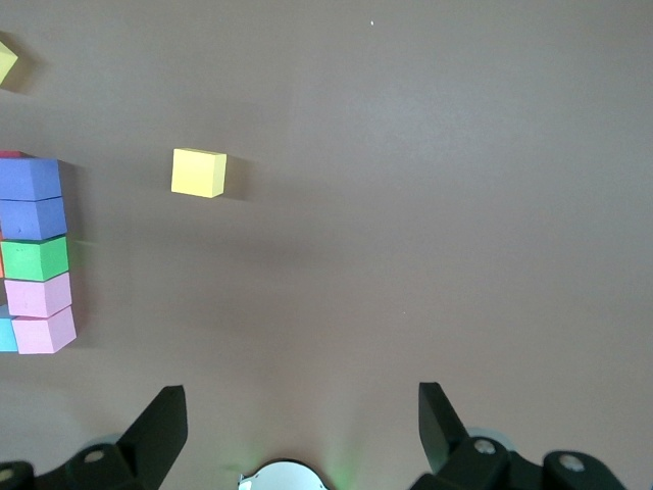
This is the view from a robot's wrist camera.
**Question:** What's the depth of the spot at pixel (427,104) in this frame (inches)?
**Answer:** About 23.2 inches.

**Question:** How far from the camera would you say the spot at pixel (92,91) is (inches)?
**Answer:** Looks like 23.7 inches.

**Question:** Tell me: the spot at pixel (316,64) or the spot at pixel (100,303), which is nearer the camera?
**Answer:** The spot at pixel (316,64), by the look of it.

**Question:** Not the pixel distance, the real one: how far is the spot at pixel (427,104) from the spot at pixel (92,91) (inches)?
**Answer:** roughly 20.2 inches

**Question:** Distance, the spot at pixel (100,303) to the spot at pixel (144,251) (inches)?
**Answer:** Roughly 5.2 inches in a straight line.

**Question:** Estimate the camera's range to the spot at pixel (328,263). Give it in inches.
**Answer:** That's 25.9 inches.

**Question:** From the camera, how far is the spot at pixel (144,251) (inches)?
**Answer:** The depth is 26.1 inches.

